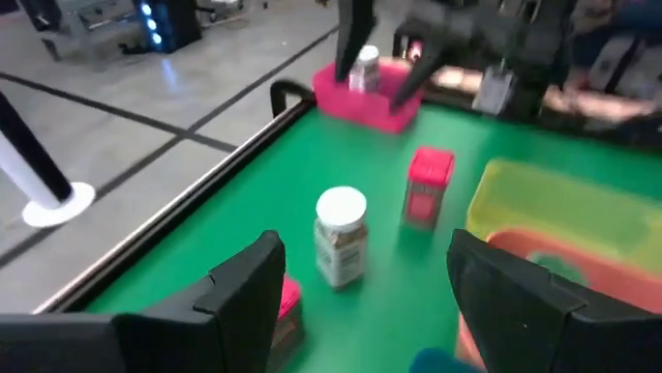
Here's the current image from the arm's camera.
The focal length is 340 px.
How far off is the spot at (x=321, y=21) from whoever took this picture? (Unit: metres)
about 4.13 m
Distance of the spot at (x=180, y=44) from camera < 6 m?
yes
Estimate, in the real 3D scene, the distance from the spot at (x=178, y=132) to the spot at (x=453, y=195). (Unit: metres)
about 2.23 m
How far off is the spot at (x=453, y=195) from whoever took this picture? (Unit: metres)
about 0.49 m
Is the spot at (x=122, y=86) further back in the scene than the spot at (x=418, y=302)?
yes
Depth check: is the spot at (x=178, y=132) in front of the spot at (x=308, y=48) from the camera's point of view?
yes
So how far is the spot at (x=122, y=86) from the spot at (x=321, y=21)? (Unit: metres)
about 2.41 m
